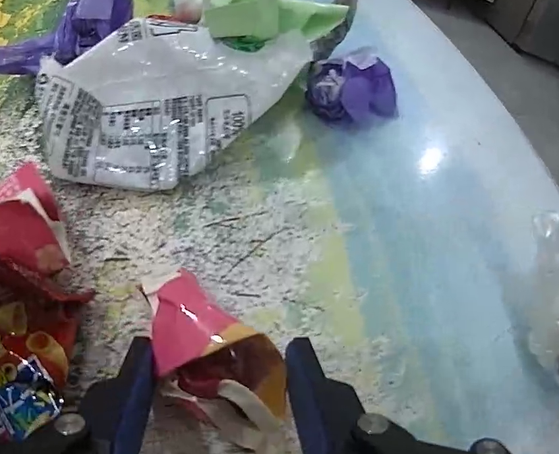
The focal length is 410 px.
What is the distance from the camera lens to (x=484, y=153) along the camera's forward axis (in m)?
0.25

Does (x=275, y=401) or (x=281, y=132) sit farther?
(x=281, y=132)

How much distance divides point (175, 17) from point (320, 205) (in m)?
0.14

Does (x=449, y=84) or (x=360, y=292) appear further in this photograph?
(x=449, y=84)

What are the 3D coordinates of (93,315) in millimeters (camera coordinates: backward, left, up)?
(-133, 66, -32)

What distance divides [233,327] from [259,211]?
7.0cm

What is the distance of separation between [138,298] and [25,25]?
0.24m

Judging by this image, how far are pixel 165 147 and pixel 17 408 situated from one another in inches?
4.67

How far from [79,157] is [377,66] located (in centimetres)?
16.6

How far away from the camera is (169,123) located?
167mm

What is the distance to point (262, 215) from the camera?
0.574 ft

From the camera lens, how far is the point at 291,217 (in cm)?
17.7

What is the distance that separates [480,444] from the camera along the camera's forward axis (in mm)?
70

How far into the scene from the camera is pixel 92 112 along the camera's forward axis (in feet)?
0.52

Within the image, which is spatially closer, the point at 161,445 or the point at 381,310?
the point at 161,445

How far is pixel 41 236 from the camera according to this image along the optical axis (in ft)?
0.37

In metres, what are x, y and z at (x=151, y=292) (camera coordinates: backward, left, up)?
(-0.141, 0.046, -0.024)

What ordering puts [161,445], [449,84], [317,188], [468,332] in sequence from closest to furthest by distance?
[161,445] < [468,332] < [317,188] < [449,84]

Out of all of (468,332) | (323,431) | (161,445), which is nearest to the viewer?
(323,431)

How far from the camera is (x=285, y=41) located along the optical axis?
0.16m

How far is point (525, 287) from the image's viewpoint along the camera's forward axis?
18.9cm

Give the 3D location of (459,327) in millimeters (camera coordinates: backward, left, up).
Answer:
(-165, -82, -44)
